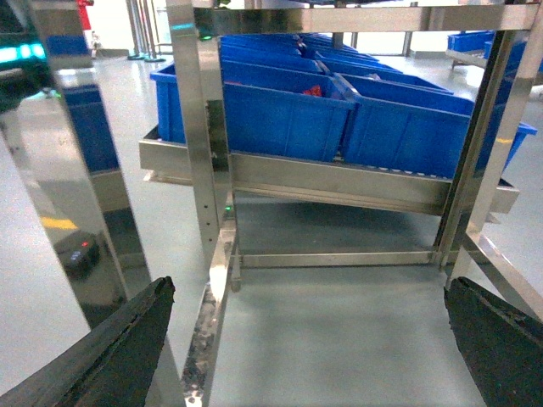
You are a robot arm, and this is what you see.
how far away is the spot at pixel column 272, row 370 from the camera in this shot
[A] 0.42 m
[B] 1.17 m
[C] 0.26 m
[D] 0.70 m
Answer: D
Say the depth of the bins at pixel column 280, row 119.
[A] 0.82 m
[B] 1.17 m
[C] 0.40 m
[D] 0.58 m
Answer: A
Tell me the distance between the camera and the spot at pixel column 223, row 269.
[A] 0.67 m
[B] 1.64 m
[C] 2.57 m
[D] 1.05 m
Answer: A
How far is the spot at pixel column 357, row 128 to the bins at pixel column 280, row 119?
[A] 0.20 m
[B] 0.11 m
Answer: A
Tell me the distance between the camera and the spot at pixel column 357, row 128.
[A] 1.81 m
[B] 1.24 m
[C] 0.58 m
[D] 0.85 m
Answer: D
